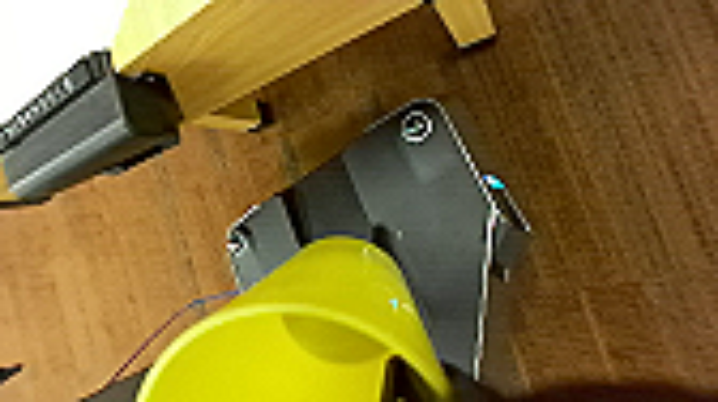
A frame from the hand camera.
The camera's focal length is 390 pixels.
The bright yellow plastic bowl seen at (292, 331) and the point at (450, 378) are 83 mm apart.
Along the camera's viewing axis, the bright yellow plastic bowl seen at (292, 331) is 162 mm out.
The actual distance between the point at (660, 96) and the point at (74, 301) is close to 2402 mm.
Given the point at (74, 301) and the point at (660, 96), the farther one from the lens is the point at (74, 301).
distance from the point at (155, 134) to the point at (254, 160) is roughly 945 mm
The point at (53, 271) and the point at (228, 322) sit about 2405 mm from each other.
In this photo, of the point at (53, 271) and the point at (228, 322), the one closer to the camera is the point at (228, 322).
